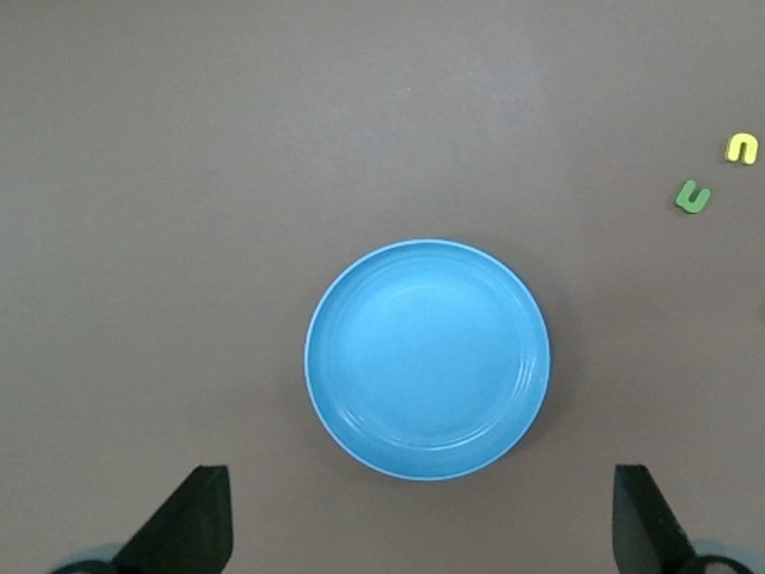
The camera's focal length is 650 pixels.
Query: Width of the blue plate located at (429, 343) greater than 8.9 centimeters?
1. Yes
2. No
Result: 1. Yes
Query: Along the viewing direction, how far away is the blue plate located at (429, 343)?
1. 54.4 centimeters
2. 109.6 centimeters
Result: 1. 54.4 centimeters
